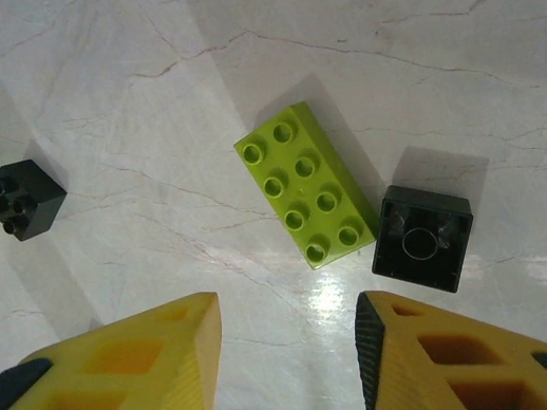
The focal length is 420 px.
If the image were flipped so that left becomes right, which side of the lime brick at pixel (306, 183) would the black square at pixel (423, 237) be on, left or right?
left
If the wrist rolled 180 degrees so the camera is upside down, would the lime brick at pixel (306, 183) show up to the left or right of the black square at pixel (423, 237)?
right
